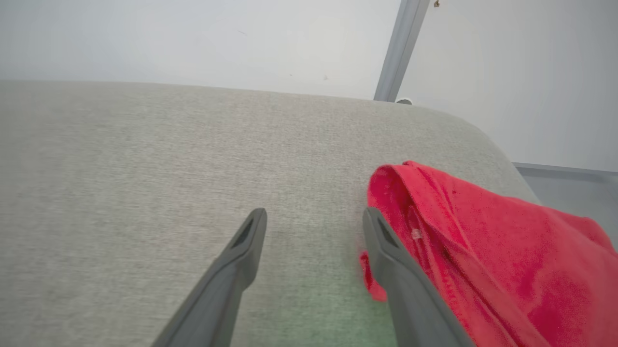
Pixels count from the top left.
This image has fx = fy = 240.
Give me the difference in range between the spot at pixel x=396, y=87 and the spot at pixel x=49, y=109, the first being farther. [cm]
=> 26.3 centimeters.
Can you tell if the grey upright post at x=400, y=48 is more than 60 centimeters away from the camera? Answer yes or no.
=> No
For my depth test, please say which of the spot at pixel x=228, y=194 and the spot at pixel x=311, y=55 is the farther object.
=> My answer is the spot at pixel x=311, y=55.
Tell me which of the spot at pixel x=295, y=144 and the spot at pixel x=386, y=111 sits nearer to the lens.
=> The spot at pixel x=295, y=144 is closer to the camera.
Quick one: depth of the spot at pixel x=100, y=113 in cm?
=> Close to 22.9 centimeters.
Please compute the straight-line distance between the spot at pixel x=386, y=111 and the grey upright post at x=400, y=48. [cm]
=> About 22.0 centimeters apart.
Judging from the image, how far is the spot at pixel x=311, y=55 from the spot at pixel x=295, y=144 in cm?
=> It's about 28.5 centimeters.
